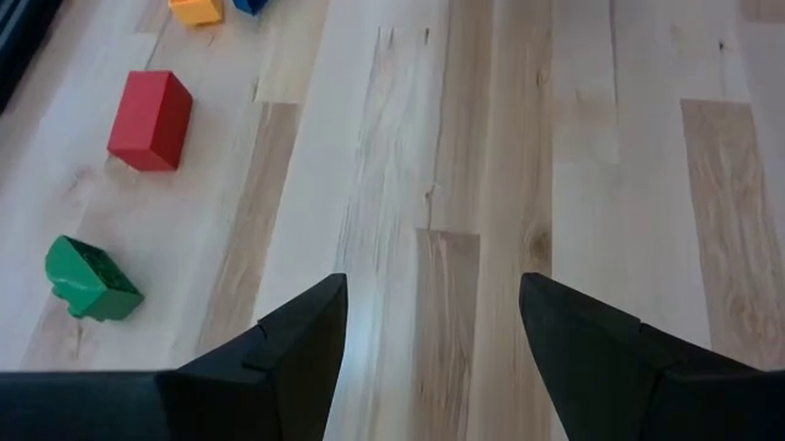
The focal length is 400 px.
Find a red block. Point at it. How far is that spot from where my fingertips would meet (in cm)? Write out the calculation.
Where the fingertips would meet: pixel (432, 293), depth ~ 11.0 cm
Red block: pixel (153, 112), depth ~ 25.3 cm
Forward = object depth - fingertip depth = 25.3 - 11.0 = 14.3 cm
Right of the fingertips ~ -16.6 cm
Down from the fingertips ~ -9.2 cm
Total distance = sqrt(forward**2 + right**2 + down**2) = sqrt(14.3**2 + (-16.6)**2 + (-9.2)**2) = 23.8 cm
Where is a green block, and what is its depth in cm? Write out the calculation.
Position in the image: (102, 295)
Edge pixels: (54, 244), (119, 319)
Size in the image = sqrt((119 - 54)**2 + (319 - 244)**2) = 99 px
Physical size ~ 5.5 cm
Depth = focal length * physical size / size in the image = 400 * 5.5 / 99 = 22.2 cm
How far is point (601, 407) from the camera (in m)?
0.072
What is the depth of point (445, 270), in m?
0.241
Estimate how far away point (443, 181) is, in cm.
26.0
